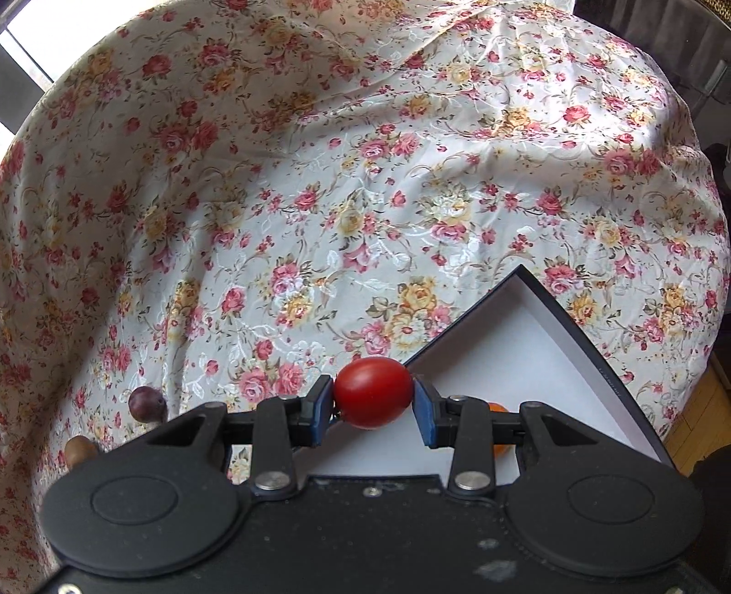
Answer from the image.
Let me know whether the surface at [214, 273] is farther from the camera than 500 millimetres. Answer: no
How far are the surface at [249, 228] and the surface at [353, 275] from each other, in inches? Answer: Estimated: 4.7 inches.
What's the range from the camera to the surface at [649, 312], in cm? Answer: About 22.3 centimetres from the camera.
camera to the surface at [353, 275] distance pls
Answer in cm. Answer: The camera is 27.0 centimetres from the surface at [353, 275].
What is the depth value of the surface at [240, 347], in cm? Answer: Maybe 27.0 centimetres.
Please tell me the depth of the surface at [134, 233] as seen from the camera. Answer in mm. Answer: Maybe 269 millimetres.
